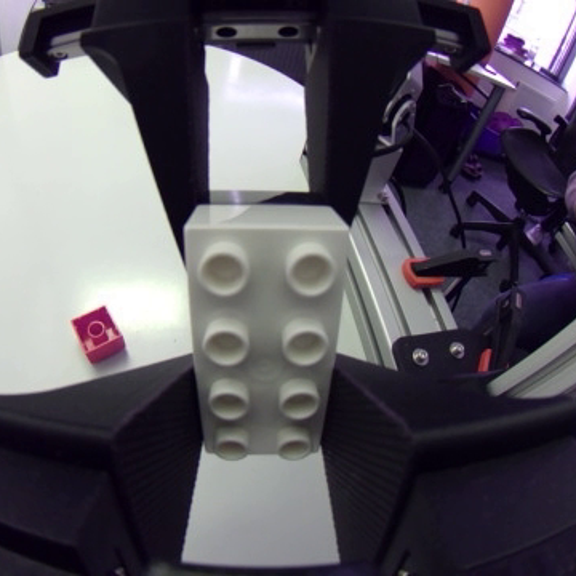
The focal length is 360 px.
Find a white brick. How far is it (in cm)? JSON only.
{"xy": [263, 346], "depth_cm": 8.1}
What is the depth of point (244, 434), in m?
0.09
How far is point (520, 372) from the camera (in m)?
0.16
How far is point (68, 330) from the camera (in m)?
0.26
